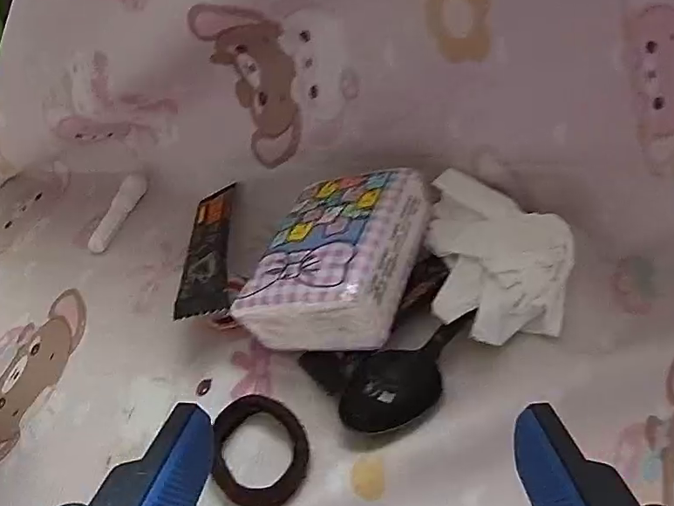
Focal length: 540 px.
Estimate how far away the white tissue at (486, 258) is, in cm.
20.3
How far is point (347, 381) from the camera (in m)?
0.180
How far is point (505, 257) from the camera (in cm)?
18.9
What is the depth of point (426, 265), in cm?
20.3
